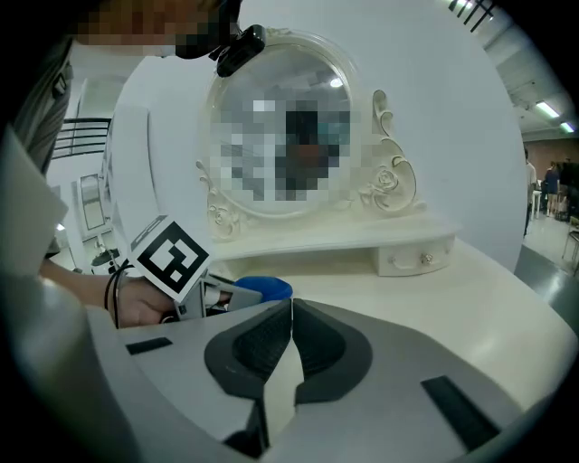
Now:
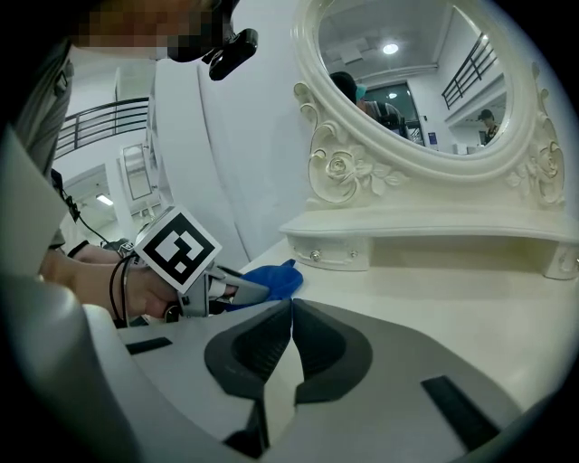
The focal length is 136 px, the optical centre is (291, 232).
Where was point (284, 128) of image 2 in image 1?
[198, 186]
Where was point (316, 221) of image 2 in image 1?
hidden
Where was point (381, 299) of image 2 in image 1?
hidden
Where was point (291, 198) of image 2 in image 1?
[207, 234]
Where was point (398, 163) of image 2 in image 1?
[248, 213]
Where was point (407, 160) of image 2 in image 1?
[252, 211]
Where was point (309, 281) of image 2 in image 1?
hidden
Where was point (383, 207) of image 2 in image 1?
[249, 240]
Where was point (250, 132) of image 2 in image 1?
[179, 185]
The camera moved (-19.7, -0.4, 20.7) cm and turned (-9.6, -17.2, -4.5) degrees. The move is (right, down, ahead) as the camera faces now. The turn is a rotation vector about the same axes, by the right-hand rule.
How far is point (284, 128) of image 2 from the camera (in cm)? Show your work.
In image 1: (198, 186)
Lens distortion: too large to triangulate
Depth by eye ≈ 34.6 cm
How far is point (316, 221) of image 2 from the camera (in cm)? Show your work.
In image 1: hidden, so can't triangulate
Depth by eye ≈ 27.7 cm
